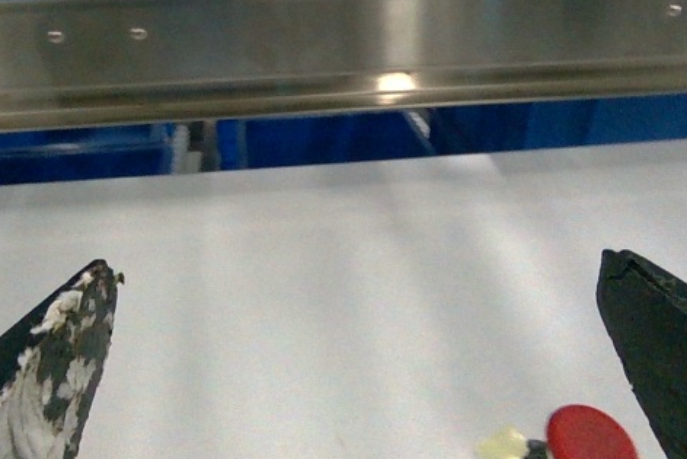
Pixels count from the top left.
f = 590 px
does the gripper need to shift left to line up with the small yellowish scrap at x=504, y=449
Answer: No
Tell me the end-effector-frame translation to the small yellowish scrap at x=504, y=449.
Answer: Right: 9.8 centimeters, down: 23.8 centimeters, forward: 11.8 centimeters
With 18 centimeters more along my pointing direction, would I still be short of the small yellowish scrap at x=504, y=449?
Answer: No
